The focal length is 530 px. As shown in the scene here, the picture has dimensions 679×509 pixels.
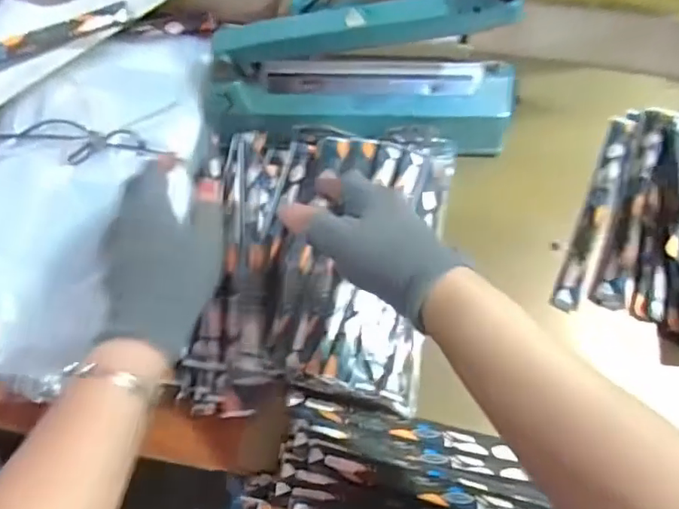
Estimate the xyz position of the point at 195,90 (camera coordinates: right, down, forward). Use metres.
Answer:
(-0.139, -0.157, 0.501)

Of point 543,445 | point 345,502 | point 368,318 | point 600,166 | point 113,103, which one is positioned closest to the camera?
point 543,445

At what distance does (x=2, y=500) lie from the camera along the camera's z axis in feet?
0.87

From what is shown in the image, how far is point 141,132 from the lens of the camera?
1.590 ft

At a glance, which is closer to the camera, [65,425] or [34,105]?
[65,425]

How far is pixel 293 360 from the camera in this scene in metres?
0.44

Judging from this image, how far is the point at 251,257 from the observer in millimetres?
466

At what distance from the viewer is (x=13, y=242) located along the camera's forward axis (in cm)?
44.2

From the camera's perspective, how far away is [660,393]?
0.49m

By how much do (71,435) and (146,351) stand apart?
0.06 m

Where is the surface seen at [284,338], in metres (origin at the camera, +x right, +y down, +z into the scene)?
(-0.047, 0.070, 0.443)

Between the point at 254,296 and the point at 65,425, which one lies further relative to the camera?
the point at 254,296

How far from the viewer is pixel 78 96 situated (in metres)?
0.49

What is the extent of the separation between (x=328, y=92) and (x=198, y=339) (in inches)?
10.40

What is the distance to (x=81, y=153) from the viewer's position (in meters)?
0.46

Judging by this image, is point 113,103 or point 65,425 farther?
point 113,103

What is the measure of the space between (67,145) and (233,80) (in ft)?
0.53

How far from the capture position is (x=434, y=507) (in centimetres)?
39.9

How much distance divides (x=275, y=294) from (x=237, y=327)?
0.143ft

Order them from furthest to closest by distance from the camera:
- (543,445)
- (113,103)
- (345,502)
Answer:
(113,103) > (345,502) > (543,445)

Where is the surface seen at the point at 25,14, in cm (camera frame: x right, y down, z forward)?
(-30.1, -23.0, 49.3)

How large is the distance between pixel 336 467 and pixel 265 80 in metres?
0.35

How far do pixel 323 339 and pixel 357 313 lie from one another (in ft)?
0.12
